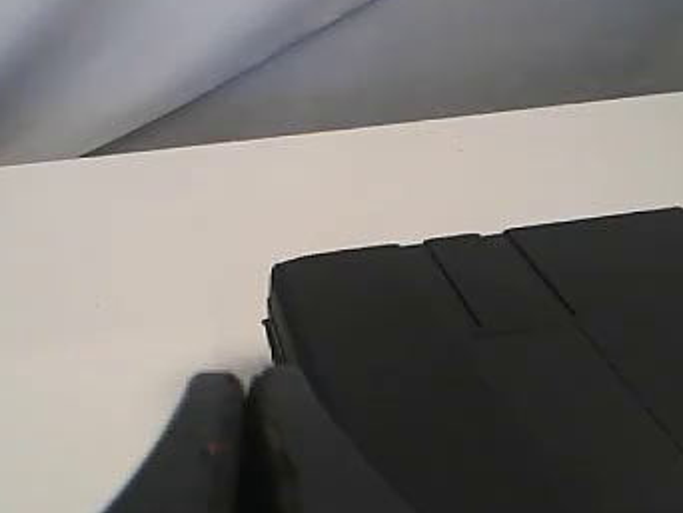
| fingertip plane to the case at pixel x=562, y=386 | 0.20 m |
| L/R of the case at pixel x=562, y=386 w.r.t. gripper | right |
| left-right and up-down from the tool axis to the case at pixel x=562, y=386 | right by 0.11 m; down by 0.10 m |
